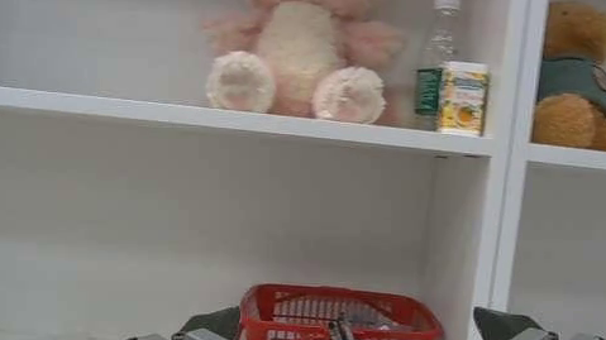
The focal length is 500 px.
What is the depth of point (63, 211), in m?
0.728
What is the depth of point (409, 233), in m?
0.748
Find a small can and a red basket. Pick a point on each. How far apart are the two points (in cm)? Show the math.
Small can: pixel (464, 80), depth ≈ 52.8 cm
Red basket: pixel (271, 335), depth ≈ 57.9 cm
Difference across the image ≈ 35.8 cm
Depth difference = 57.9 - 52.8 = 5.1 cm
Distance = √(difference across the image² + depth difference²) = √(35.8² + 5.1²) = 36.2 cm
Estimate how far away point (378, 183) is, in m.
0.739
